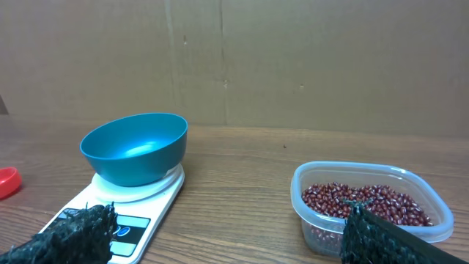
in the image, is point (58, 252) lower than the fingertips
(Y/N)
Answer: Y.
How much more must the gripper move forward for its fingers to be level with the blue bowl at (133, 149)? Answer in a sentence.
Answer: The along-axis distance from the fingertips to the blue bowl works out to 32.1 cm.
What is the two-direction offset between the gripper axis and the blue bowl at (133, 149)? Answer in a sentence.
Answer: The sideways and vertical offset from the gripper's axis to the blue bowl at (133, 149) is 19.1 cm left and 14.7 cm down.
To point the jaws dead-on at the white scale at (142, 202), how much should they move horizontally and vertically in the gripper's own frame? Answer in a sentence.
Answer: To center the white scale at (142, 202) on the tool axis, the gripper moves 13.4 cm left and 17.0 cm down.
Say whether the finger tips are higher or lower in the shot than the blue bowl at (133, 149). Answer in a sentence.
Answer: In the shot, the finger tips appear lower than the blue bowl at (133, 149).
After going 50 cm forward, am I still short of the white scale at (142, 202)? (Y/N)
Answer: N
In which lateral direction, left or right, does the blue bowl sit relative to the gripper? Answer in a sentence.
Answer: Relative to my fingers, the blue bowl is on my left.
